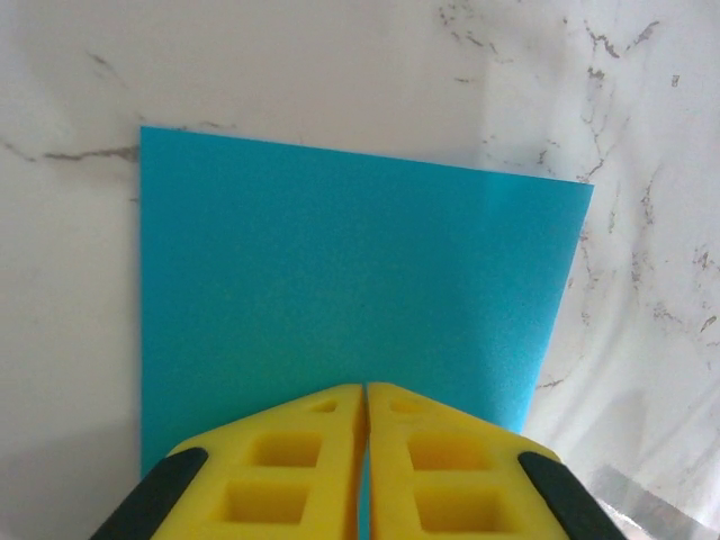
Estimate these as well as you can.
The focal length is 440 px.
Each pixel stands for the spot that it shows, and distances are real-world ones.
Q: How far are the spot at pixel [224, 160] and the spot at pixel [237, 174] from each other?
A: Approximately 0.3cm.
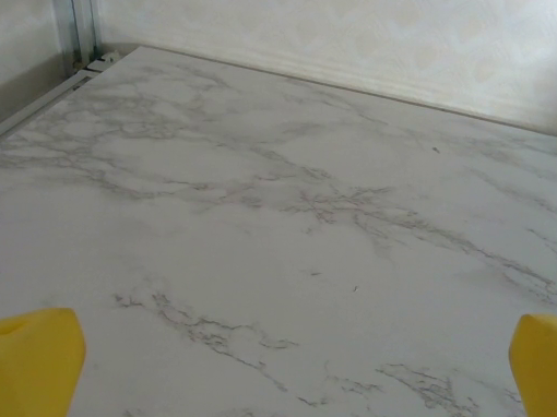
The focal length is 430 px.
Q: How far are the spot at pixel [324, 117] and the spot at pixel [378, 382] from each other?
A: Approximately 26.9cm.
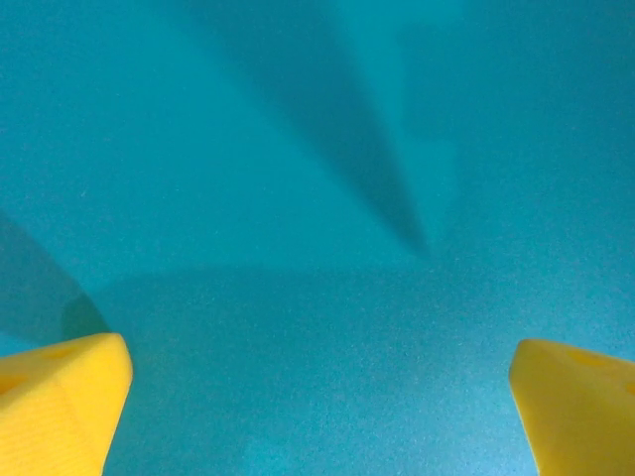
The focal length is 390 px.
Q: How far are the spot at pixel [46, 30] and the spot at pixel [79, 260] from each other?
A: Approximately 4.9cm.
